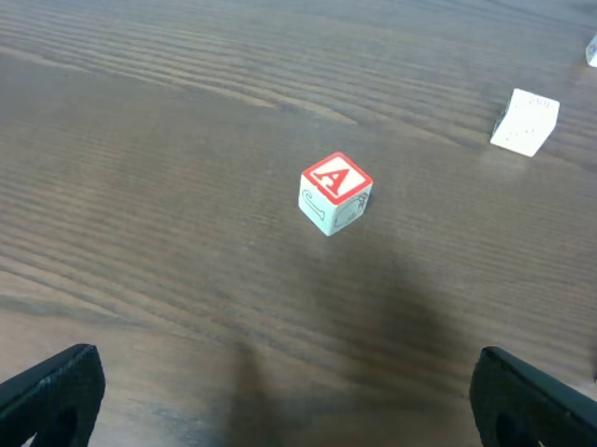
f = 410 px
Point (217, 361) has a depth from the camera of 19 cm.
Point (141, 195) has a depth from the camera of 25 cm.
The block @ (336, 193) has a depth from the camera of 22 cm.
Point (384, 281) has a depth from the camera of 22 cm.
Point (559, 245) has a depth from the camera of 25 cm.
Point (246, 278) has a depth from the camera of 22 cm.
